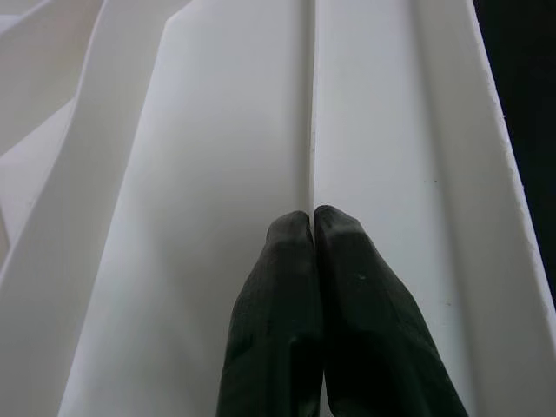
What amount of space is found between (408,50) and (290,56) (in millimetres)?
49

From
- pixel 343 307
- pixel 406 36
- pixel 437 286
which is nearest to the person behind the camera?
pixel 343 307

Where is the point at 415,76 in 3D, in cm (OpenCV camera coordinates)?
(5.1, -4.9, 13.6)

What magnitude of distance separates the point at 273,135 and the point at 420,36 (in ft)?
0.233

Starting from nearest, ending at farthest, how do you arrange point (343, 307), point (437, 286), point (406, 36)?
point (343, 307) → point (437, 286) → point (406, 36)

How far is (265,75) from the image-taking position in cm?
15.0

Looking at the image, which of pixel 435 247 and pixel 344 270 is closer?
pixel 344 270

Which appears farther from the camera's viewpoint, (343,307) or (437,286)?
(437,286)

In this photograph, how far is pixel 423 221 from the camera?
119 millimetres

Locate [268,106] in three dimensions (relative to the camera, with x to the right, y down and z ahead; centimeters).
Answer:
(-0.6, -3.9, 14.1)

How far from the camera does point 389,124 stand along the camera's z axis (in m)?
0.144

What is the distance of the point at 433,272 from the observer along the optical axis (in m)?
0.108

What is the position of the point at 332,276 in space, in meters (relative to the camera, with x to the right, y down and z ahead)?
(0.009, 0.013, 0.065)

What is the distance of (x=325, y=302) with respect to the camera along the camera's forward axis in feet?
0.217

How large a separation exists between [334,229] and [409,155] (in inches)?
2.96

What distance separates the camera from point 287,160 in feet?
0.420

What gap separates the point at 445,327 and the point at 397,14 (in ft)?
0.404

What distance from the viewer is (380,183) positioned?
0.122 metres

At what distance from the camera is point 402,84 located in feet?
0.465

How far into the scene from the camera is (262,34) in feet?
0.534

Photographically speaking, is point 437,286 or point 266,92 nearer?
point 437,286
